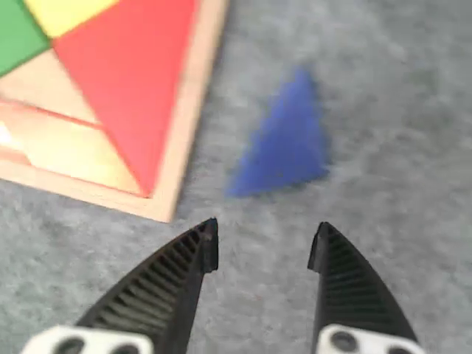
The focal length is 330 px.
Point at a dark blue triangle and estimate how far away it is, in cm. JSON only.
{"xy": [284, 144], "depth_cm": 14.9}
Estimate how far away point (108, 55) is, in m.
0.13
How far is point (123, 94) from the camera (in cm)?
13.5
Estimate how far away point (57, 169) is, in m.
0.14
